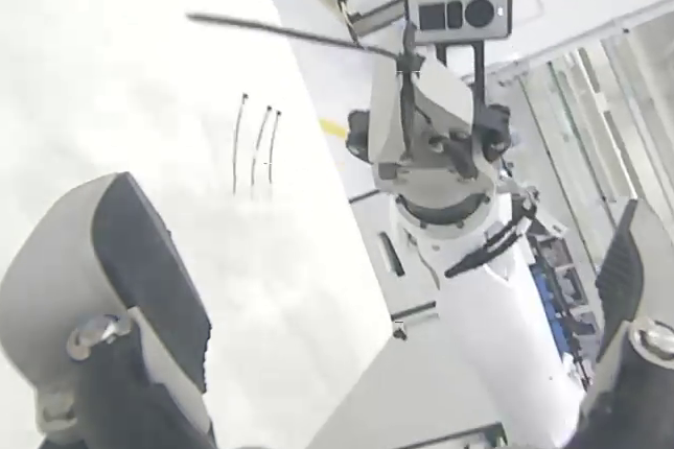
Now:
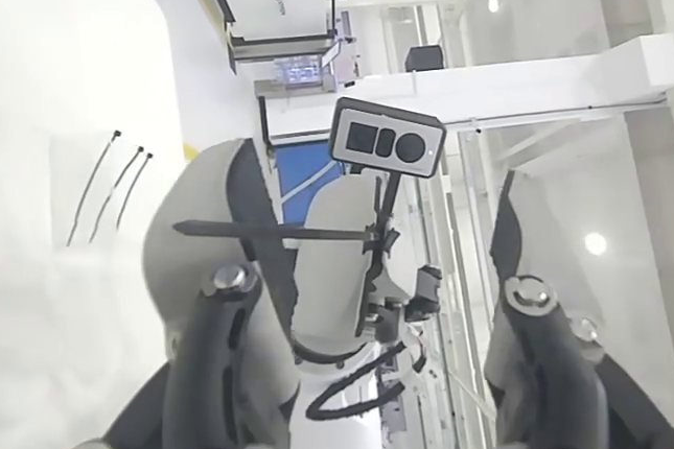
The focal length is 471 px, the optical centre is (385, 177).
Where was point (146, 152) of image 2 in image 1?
[275, 111]
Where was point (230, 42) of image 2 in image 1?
[348, 20]
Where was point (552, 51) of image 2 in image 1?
out of view
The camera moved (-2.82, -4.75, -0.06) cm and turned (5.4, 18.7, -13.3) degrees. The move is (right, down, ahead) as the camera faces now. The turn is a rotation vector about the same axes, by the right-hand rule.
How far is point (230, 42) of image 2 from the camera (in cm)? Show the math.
Match in image 1: (348, 20)
Lens distortion: small
With the camera's turn undone = (348, 20) rotated by (-5.4, -18.7, 13.3) degrees = (223, 36)
Shift in x = 223 - 230 = -7 px, too small to triangulate
Depth ~ 375.3 cm
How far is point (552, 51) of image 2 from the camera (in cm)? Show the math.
Match in image 1: out of view, so can't triangulate
Depth ~ 398.2 cm
